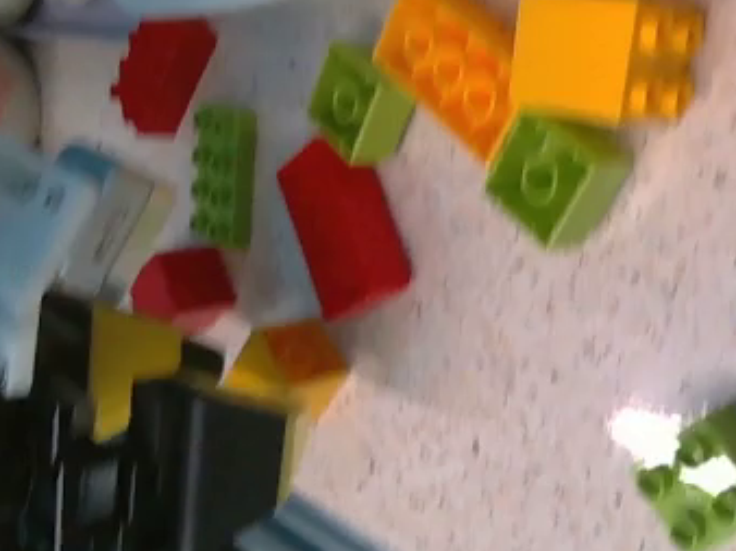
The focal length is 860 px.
**Does a leftward nudge carry the green brick seen at column 227, row 131 away from the centre or toward the centre of the image?**
away from the centre

**Which way would a fan aimed from the green brick seen at column 227, row 131 at the small lime-green studded plastic brick seen at column 362, row 114 push the air, right or left as seen by the camera?**
right

**Which side of the image centre has room free of the yellow brick seen at column 604, row 59, left or right?**
left

**If crop_x is updated from the yellow brick seen at column 604, row 59's center x to the small lime-green studded plastic brick seen at column 362, row 114's center x, does the crop move toward the right or left?**
left

**Under the convention that brightness falls off with distance from the lens in a depth image, which object shows up more dimly, the yellow brick seen at column 604, row 59 or the green brick seen at column 227, row 131?**
the green brick

